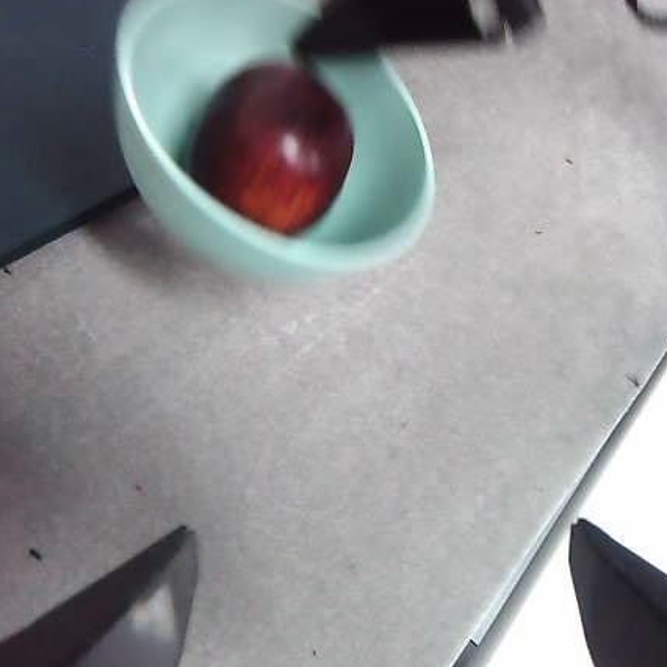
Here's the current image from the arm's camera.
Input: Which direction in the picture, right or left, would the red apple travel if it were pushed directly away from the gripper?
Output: left
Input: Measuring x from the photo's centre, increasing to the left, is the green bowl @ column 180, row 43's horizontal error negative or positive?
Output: positive
